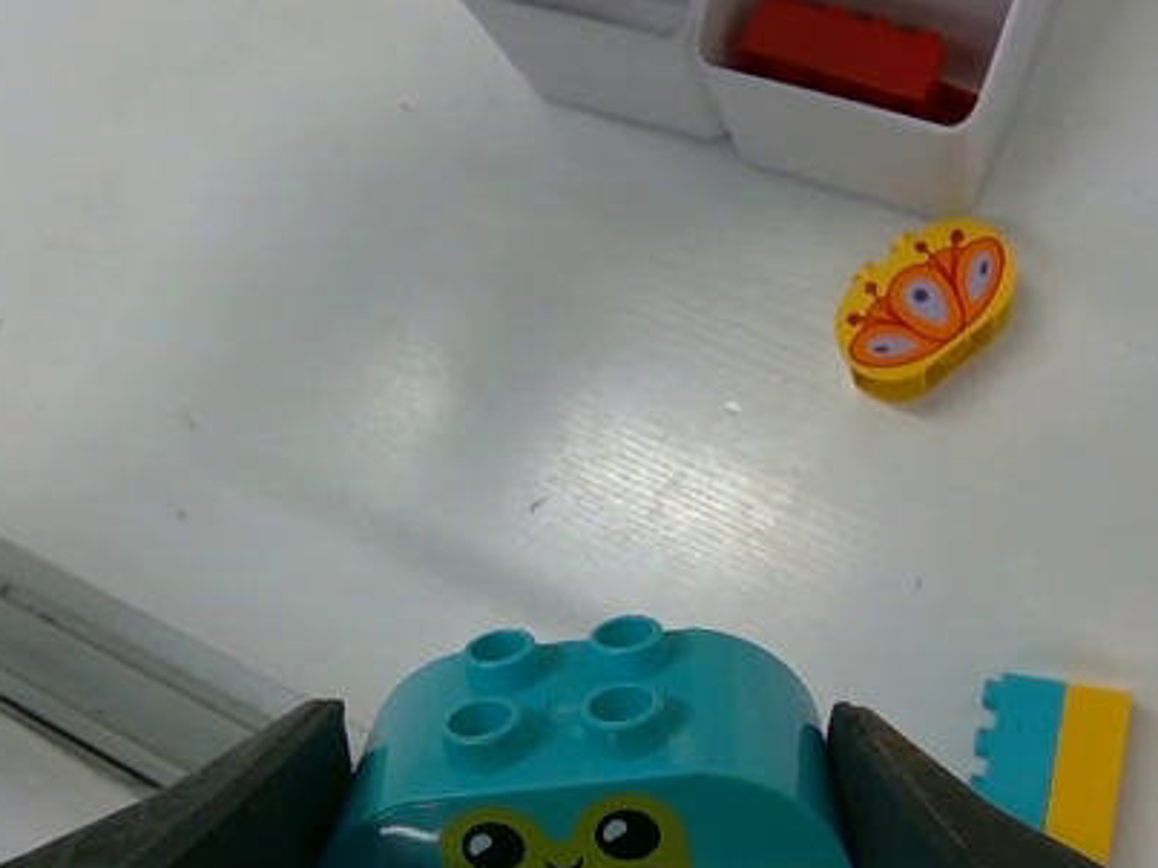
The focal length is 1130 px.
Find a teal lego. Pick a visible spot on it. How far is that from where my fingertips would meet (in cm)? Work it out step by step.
Where the fingertips would meet: pixel (584, 732), depth ≈ 14.9 cm
Teal lego: pixel (587, 837), depth ≈ 12.1 cm
Forward = object depth - fingertip depth = 12.1 - 14.9 = -2.8 cm
Right of the fingertips ≈ 0.1 cm
Down from the fingertips ≈ 0.8 cm
Distance = √(forward² + right² + down²) = √((-2.8)² + 0.1² + 0.8²) = 2.9 cm
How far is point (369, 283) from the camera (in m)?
0.464
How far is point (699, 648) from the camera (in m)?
0.141
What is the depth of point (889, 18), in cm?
36.4
